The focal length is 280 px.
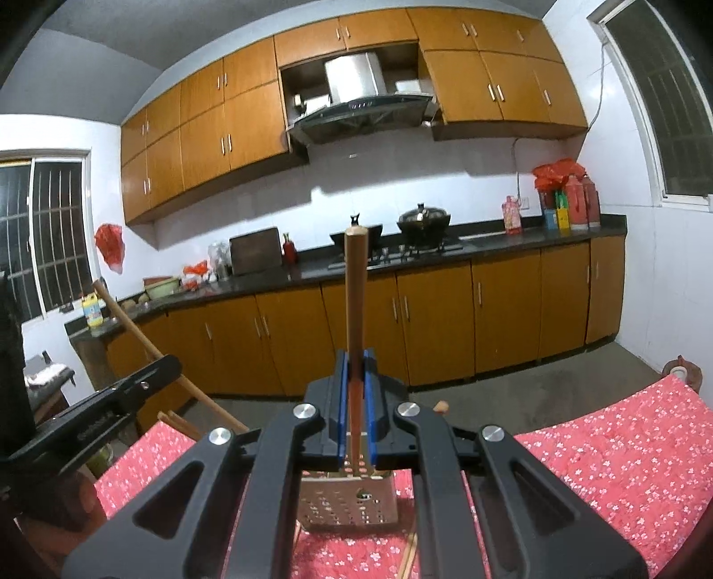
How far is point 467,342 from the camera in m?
1.36

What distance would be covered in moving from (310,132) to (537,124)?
144.3 cm

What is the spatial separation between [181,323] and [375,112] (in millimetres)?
1772

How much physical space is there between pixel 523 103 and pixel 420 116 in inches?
27.19

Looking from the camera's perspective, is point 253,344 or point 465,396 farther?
point 253,344

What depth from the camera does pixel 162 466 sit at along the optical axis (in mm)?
352

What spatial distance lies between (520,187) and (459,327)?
116.4 cm

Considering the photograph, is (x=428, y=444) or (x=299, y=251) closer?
(x=428, y=444)

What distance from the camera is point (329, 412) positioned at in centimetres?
8.1

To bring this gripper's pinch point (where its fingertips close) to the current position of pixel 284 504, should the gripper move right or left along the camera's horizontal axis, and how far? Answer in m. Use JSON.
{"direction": "left", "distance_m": 0.017}

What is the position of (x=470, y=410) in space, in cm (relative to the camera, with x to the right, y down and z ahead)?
(58.5, 61.2, 121.0)

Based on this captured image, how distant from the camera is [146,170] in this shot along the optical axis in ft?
5.01

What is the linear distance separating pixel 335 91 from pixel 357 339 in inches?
68.43

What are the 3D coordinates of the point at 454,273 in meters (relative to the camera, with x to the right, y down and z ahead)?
(0.484, -0.085, 1.272)

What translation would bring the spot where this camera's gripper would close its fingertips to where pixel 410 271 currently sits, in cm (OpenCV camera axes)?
(26.2, -13.1, 116.9)

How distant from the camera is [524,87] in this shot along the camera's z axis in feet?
3.64

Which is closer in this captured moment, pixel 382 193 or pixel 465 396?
pixel 465 396

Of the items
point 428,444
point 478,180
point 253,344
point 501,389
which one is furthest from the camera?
point 478,180

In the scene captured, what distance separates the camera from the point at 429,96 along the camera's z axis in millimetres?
1167

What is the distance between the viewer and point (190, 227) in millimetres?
1986

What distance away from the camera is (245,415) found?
58.23 inches

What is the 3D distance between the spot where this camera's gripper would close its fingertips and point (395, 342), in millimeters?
1307

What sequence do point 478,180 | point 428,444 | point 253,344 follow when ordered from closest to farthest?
1. point 428,444
2. point 253,344
3. point 478,180

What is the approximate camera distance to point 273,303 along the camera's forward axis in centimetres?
141.5

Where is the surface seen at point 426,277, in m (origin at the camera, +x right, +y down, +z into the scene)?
(0.342, -0.063, 1.294)

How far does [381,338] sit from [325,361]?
0.34 metres

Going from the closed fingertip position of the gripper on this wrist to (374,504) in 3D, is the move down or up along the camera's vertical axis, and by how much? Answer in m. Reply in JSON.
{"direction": "down", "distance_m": 0.186}
